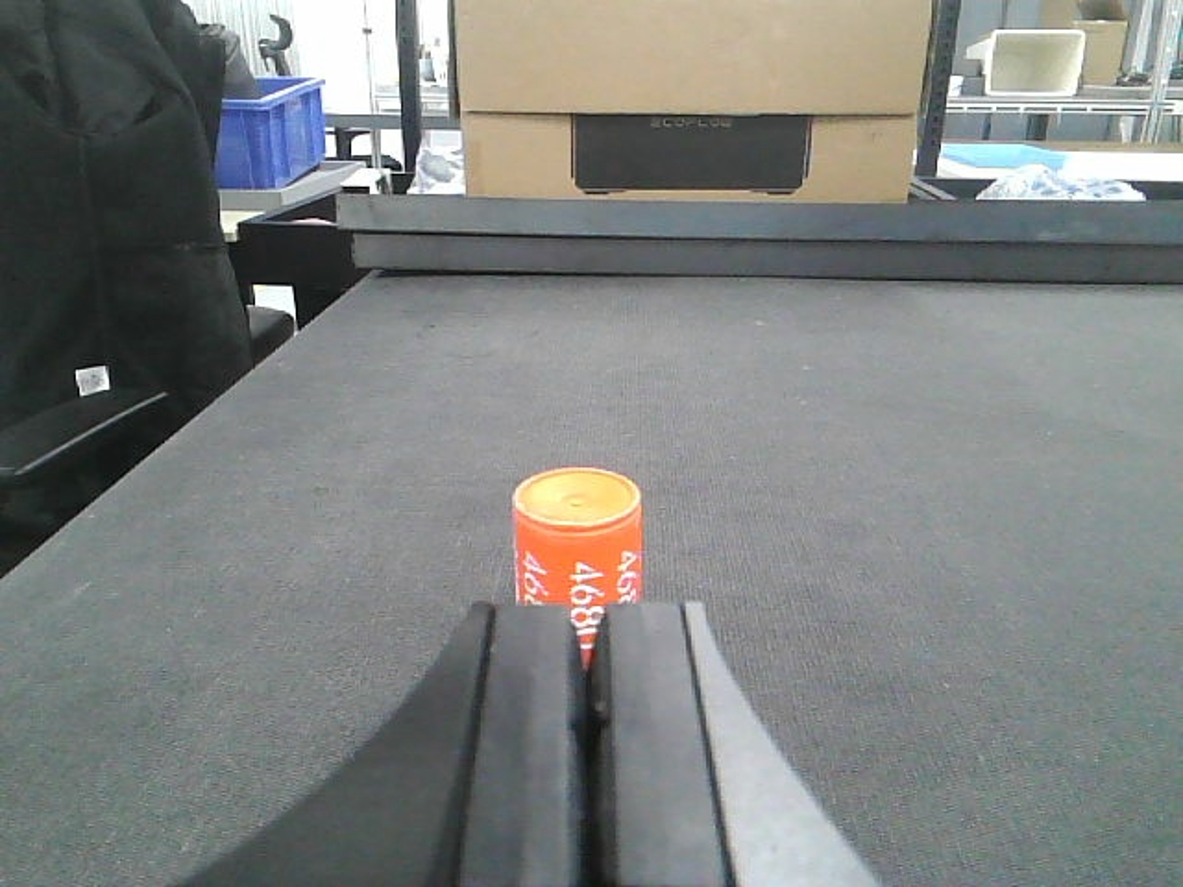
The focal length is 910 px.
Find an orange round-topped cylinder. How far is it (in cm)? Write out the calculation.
Position in the image: (577, 516)
Edge pixels: (517, 568), (642, 563)
Size in pixels = √((642 - 517)² + (568 - 563)²) = 125 px
Actual size ≈ 4.5 cm
Distance from the camera = focal length × actual size / size in pixels = 910 × 4.5 / 125 = 32.8 cm
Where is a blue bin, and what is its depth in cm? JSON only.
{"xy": [272, 133], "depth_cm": 149.0}
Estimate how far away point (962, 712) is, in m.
0.339
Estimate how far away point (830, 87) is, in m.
0.892
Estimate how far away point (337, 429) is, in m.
0.584
